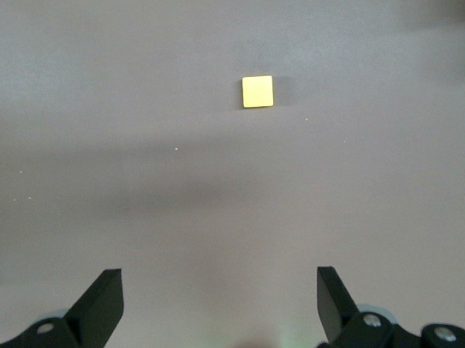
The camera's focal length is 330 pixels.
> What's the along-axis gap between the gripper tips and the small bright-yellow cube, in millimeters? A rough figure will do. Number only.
413
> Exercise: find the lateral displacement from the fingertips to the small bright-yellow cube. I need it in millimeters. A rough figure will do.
42 to the right
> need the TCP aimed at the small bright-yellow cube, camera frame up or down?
up
